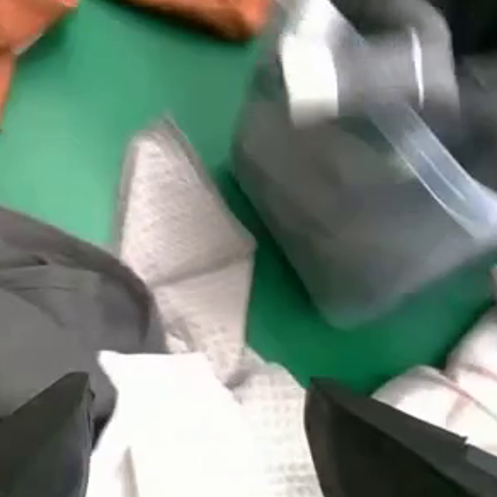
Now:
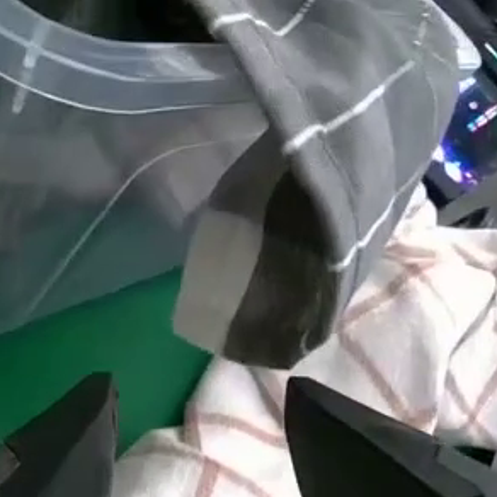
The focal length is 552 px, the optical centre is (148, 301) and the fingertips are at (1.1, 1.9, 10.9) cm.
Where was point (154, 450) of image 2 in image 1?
[419, 376]
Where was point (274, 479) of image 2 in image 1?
out of view
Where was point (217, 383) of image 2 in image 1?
[475, 345]
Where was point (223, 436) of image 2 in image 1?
[477, 380]
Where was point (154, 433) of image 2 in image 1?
[419, 367]
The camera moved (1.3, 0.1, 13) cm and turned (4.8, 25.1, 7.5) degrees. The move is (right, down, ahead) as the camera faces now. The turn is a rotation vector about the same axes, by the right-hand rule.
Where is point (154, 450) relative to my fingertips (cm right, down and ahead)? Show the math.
Match in image 1: (419, 376)
Lens distortion: small
Without the rotation = (419, 376) rotated by (-4.8, -25.1, -7.5) degrees = (170, 396)
Shift in y = 396 - 450 = -54 px
Pixels from centre = 396 - 301 = 95 px
Depth = (focal length * move down - pixels from centre * move ahead) / shift = (552 * 0.1 - 95 * 13) / (-54) = (55.2 - 1235) / (-54) = -1179.8 / (-54) = 21.8 cm
Right of the camera = (x - centre x) * depth / focal length = (154 - 148) * 21.8 / 552 = 0.2 cm
Down from the camera = (y - centre y) * depth / focal length = (450 - 301) * 21.8 / 552 = 5.9 cm
From the fingertips = (right, down, depth) - fingertips = (0.2, 5.9, 21.8) - (1.1, 1.9, 10.9) = (-0.9, 4.0, 10.9) cm
Is that point where the fingertips would close? no
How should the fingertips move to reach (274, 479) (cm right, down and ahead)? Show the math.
Match in image 1: out of view, so can't triangulate
Depth by eye: about 24.9 cm
Right of the camera = (x - centre x) * depth / focal length = (274 - 148) * 24.9 / 552 = 5.7 cm
Down from the camera = (y - centre y) * depth / focal length = (479 - 301) * 24.9 / 552 = 8.0 cm
From the fingertips = (right, down, depth) - fingertips = (5.7, 8.0, 24.9) - (1.1, 1.9, 10.9) = (4.6, 6.1, 14.0) cm
Is that point where the fingertips would close? no
